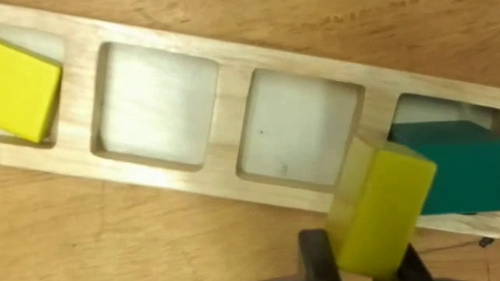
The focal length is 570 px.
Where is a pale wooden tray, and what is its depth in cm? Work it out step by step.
Pixel: (195, 113)
Edges: (200, 193), (225, 42)
Span in pixels = sqrt((225 - 200)^2 + (193 - 42)^2) = 153 px
Real span: about 5.3 cm
Depth = focal length * real span / span in pixels = 570 * 5.3 / 153 = 19.7 cm
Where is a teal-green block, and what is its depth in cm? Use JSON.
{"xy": [460, 144], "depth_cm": 17.3}
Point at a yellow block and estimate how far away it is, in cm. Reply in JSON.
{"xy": [6, 81], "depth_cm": 18.8}
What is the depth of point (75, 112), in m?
0.193
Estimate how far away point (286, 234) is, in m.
0.219
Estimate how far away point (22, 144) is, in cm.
19.7
